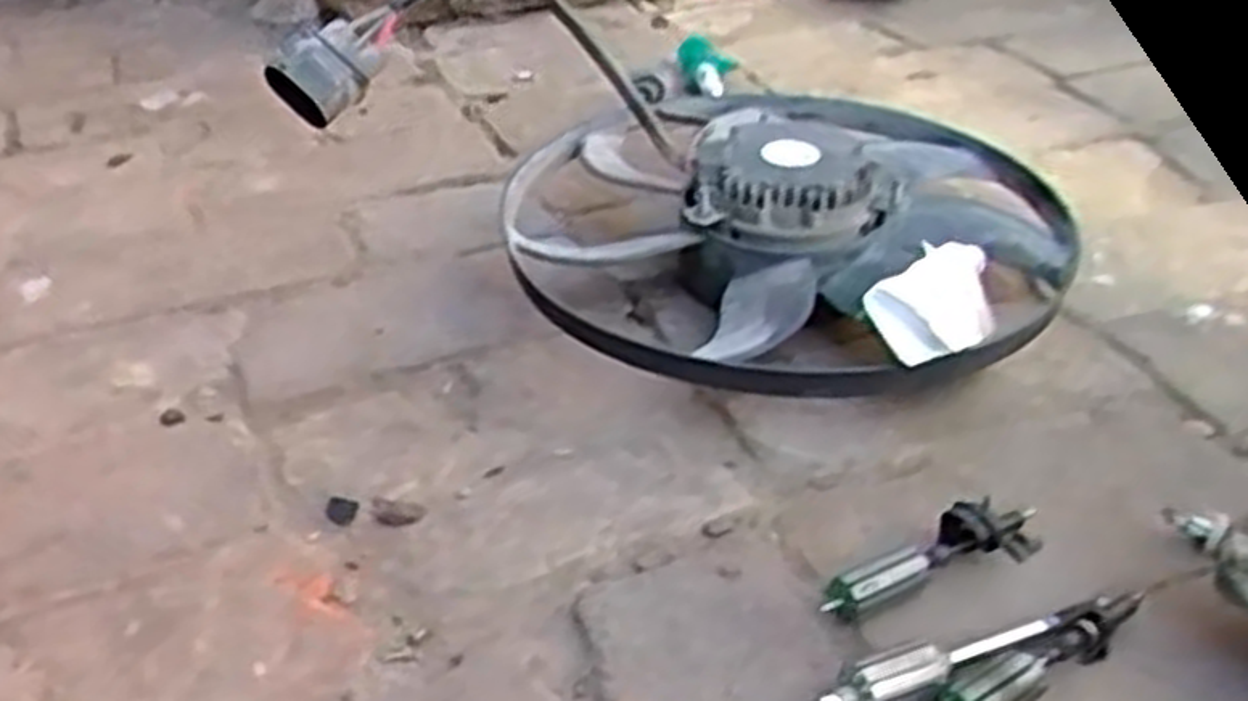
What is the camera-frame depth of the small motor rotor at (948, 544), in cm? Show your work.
Edge pixels: (824, 589), (1031, 516)
Physical size across the line of sight ≈ 10.1 cm
Apparent size = √((1031 − 824)² + (589 − 516)²) = 219 px
Focal length ≈ 1250 px
Distance from the camera = focal length × physical size / apparent size = 1250 × 10.1 / 219 = 57.6 cm
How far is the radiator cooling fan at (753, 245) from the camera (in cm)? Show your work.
Edge pixels: (505, 242), (1078, 242)
Physical size across the line of sight ≈ 36.9 cm
Apparent size = 1078 − 505 = 573 px
Distance from the camera = focal length × physical size / apparent size = 1250 × 36.9 / 573 = 80.5 cm
